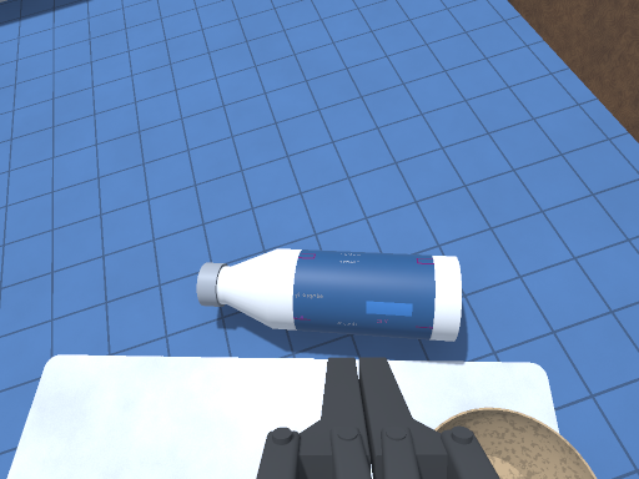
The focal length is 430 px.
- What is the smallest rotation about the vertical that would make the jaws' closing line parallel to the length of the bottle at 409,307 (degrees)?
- 6 degrees
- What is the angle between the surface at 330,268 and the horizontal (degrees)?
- 10 degrees
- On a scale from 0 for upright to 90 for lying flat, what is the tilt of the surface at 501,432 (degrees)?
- 34 degrees
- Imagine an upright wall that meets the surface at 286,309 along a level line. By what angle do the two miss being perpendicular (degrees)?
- 51 degrees
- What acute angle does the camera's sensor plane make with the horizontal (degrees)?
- 29 degrees
